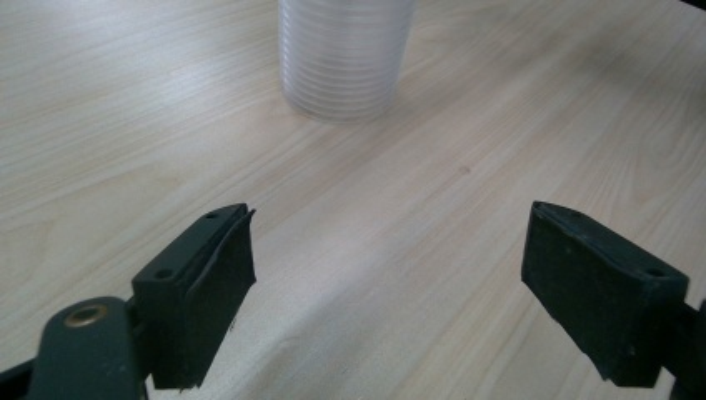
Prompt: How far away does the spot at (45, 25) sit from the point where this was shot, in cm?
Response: 23.6 cm.

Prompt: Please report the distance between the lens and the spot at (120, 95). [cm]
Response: 20.5 cm.

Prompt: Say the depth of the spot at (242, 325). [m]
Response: 0.138 m.

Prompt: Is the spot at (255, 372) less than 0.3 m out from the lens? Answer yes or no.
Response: Yes.

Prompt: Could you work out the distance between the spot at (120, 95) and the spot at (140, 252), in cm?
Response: 10.7 cm.

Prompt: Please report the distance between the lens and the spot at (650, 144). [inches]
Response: 9.2 in.

